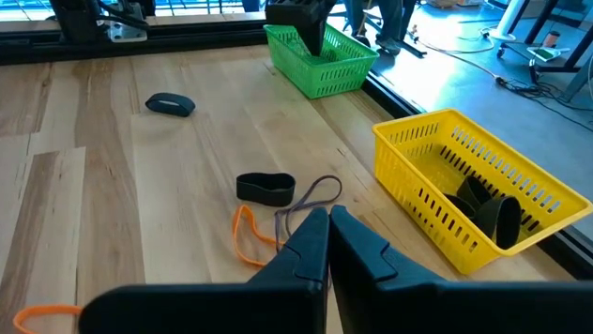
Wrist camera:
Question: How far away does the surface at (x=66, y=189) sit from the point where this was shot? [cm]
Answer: 27.5

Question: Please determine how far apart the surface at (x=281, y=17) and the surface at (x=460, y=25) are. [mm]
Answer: 4058

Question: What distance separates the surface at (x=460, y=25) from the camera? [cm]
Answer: 355.3

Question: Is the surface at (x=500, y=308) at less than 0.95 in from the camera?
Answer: no

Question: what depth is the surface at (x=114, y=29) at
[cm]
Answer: 48.5

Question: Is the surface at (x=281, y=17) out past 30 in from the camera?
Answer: no

